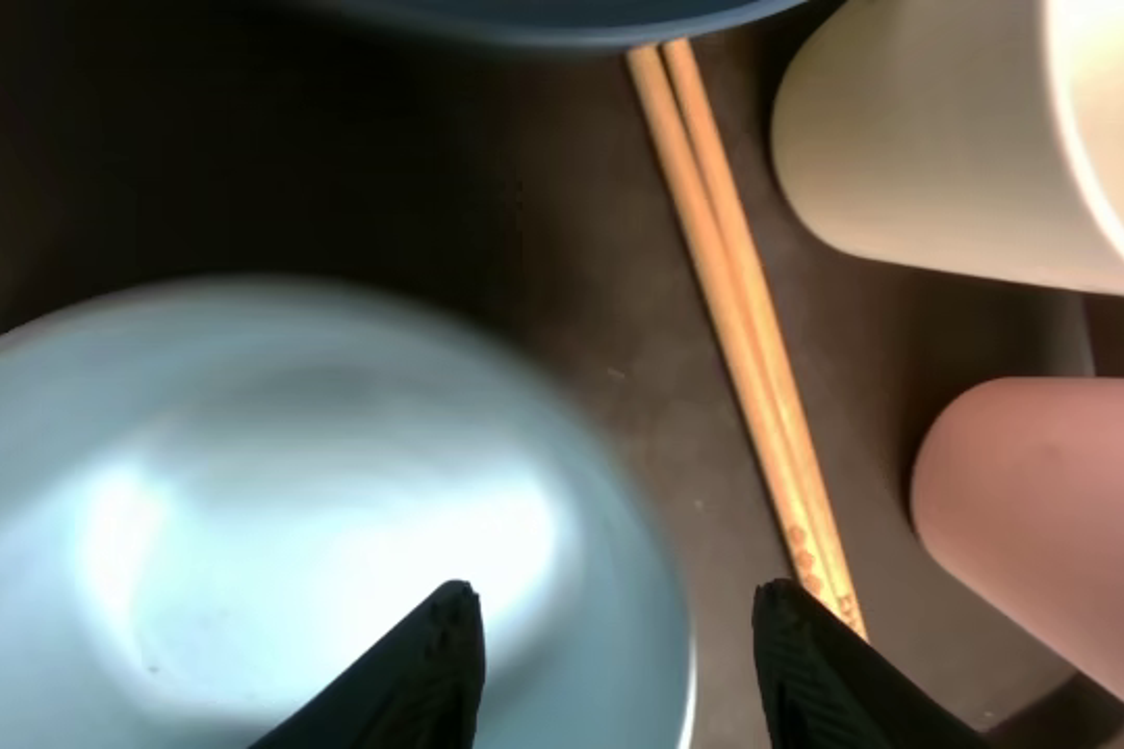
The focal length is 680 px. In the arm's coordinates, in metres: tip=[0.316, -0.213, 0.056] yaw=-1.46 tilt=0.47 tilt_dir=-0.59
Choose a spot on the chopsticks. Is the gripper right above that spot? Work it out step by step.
Chopsticks: at (744, 356)
Where the gripper would land: (533, 508)
Error right in the picture ~ 0.048 m
Error up in the picture ~ 0.032 m
Picture right, in the arm's axes = (cos(yaw), sin(yaw)) = (cos(-1.46), sin(-1.46)) = (0.111, -0.994)
Picture up, in the arm's axes = (-sin(yaw), cos(yaw)) = (0.994, 0.111)
Move = error right * picture right + error up * picture up = 0.048 * (0.111, -0.994) + 0.032 * (0.994, 0.111) = (0.037, -0.044) m
Goal = tip + move = (0.316, -0.213) + (0.037, -0.044) = (0.353, -0.257) m
Distance to move = sqrt(0.037**2 + (-0.044)**2) = 0.057 m
Lined up (within 0.02 m)? 0.057 >= 0.02, so no
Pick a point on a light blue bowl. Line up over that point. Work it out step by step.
Light blue bowl: at (254, 500)
Where the gripper would land: (533, 508)
Error right in the picture ~ -0.055 m
Error up in the picture ~ 0.006 m
Picture right, in the arm's axes = (cos(yaw), sin(yaw)) = (cos(-1.46), sin(-1.46)) = (0.111, -0.994)
Picture up, in the arm's axes = (-sin(yaw), cos(yaw)) = (0.994, 0.111)
Move = error right * picture right + error up * picture up = -0.055 * (0.111, -0.994) + 0.006 * (0.994, 0.111) = (0.000, 0.055) m
Goal = tip + move = (0.316, -0.213) + (0.000, 0.055) = (0.316, -0.158) m
Distance to move = sqrt(0.000**2 + 0.055**2) = 0.055 m
Lined up to begin with (within 0.02 m)? 0.055 >= 0.02, so no
